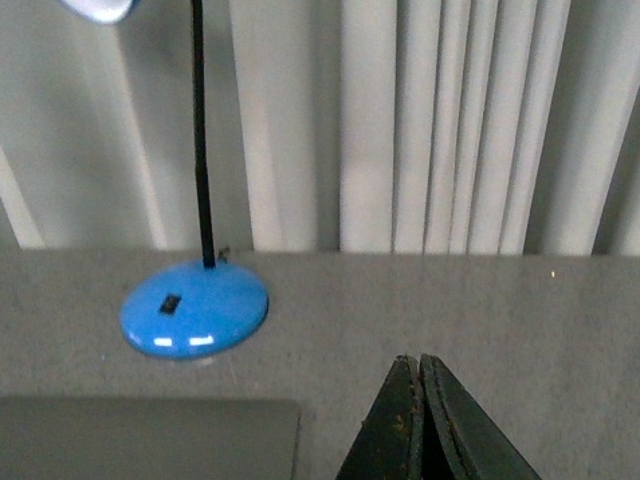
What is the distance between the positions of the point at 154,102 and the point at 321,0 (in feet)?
0.613

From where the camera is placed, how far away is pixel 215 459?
14.33 inches

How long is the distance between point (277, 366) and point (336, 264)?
0.536 ft

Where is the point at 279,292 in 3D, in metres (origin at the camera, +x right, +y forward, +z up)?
(-0.040, 0.541, -0.053)

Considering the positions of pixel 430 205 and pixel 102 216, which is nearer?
pixel 430 205

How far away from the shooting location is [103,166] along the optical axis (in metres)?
0.621

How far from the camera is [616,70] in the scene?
18.80 inches

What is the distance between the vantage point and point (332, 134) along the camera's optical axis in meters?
0.564

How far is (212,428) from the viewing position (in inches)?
15.23

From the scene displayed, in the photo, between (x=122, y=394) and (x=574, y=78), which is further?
(x=574, y=78)

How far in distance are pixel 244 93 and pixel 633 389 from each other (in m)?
0.433

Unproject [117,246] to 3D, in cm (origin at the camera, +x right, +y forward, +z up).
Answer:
(-24.4, 66.3, -0.8)

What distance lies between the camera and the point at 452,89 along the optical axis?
1.601 ft

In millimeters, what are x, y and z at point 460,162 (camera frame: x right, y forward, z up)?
(144, 537, 78)

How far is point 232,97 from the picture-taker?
0.549m

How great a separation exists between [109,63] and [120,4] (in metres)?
0.186

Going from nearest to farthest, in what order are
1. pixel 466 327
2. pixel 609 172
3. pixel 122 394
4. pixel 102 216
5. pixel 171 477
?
pixel 171 477, pixel 122 394, pixel 466 327, pixel 609 172, pixel 102 216

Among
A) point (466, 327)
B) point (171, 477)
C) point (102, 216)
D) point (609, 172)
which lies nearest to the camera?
point (171, 477)

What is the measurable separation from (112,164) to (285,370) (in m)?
0.329

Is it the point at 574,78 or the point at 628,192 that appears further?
the point at 628,192

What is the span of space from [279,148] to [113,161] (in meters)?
0.203

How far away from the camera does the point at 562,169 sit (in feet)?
1.834

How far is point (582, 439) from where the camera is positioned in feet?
1.215
